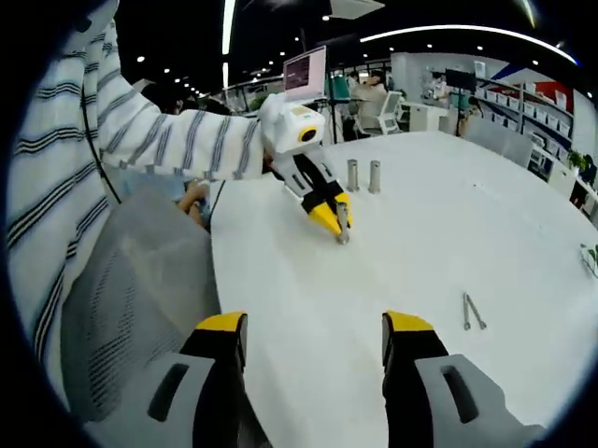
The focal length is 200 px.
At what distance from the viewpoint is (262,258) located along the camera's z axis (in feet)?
0.915

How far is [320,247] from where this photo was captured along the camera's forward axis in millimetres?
281

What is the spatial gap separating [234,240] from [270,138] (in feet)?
0.588

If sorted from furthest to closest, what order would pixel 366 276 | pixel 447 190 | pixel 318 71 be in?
1. pixel 318 71
2. pixel 447 190
3. pixel 366 276

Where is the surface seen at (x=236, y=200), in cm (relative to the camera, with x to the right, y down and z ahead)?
(-16.8, -6.4, 43.5)

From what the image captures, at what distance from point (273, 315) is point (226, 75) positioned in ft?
19.076

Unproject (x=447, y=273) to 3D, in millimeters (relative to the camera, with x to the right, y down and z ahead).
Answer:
(179, 59, 207)

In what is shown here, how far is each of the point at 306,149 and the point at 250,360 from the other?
0.271 metres

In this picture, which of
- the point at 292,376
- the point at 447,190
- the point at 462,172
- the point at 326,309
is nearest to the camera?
the point at 292,376

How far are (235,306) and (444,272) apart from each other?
0.268m

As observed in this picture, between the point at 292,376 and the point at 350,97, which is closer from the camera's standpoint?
the point at 292,376

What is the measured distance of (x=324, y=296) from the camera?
0.217 m

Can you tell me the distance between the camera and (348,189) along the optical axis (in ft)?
1.300

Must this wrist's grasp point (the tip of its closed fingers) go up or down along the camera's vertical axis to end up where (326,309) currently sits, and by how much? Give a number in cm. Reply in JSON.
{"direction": "down", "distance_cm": 2.7}

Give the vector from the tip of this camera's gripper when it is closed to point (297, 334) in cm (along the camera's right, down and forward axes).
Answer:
(-1.6, 4.8, 5.7)

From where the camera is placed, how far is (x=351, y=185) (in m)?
0.387

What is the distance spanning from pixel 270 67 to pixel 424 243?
583.2 centimetres

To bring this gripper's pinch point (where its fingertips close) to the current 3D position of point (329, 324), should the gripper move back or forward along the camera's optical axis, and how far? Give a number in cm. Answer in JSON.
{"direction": "forward", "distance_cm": 6.2}

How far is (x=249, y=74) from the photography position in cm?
390.5

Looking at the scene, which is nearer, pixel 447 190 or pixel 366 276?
pixel 366 276

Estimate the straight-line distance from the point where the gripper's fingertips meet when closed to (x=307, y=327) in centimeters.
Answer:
7.6

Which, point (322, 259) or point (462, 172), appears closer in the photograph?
point (322, 259)

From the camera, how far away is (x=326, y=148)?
2.140ft

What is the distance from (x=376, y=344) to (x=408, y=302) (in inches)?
2.45

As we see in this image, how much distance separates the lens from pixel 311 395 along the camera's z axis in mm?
130

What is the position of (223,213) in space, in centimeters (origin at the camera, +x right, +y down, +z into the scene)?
(-18.3, -3.1, 39.7)

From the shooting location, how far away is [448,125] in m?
2.733
